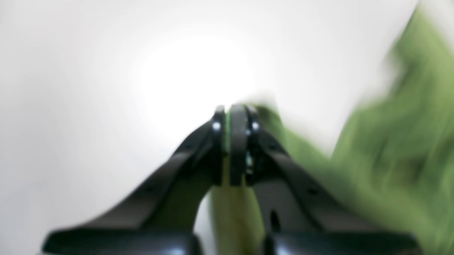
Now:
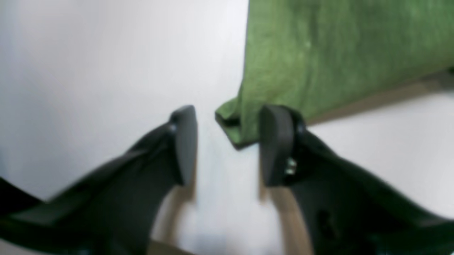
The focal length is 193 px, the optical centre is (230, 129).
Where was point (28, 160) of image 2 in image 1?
out of view
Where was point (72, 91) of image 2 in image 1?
out of view
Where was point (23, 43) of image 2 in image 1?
out of view
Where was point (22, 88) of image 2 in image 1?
out of view
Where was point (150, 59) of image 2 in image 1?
out of view
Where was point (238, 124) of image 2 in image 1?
out of view
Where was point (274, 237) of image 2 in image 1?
out of view
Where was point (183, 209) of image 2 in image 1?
out of view
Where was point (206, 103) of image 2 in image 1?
out of view
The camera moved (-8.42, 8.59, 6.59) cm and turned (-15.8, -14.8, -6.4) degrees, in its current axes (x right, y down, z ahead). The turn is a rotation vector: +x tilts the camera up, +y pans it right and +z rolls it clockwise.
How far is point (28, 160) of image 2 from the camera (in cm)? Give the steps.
Match in image 1: out of view, so can't triangulate
Depth by eye ≈ 13.7 cm
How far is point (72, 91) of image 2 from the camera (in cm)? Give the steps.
Match in image 1: out of view, so can't triangulate
Depth by eye ≈ 13.3 cm
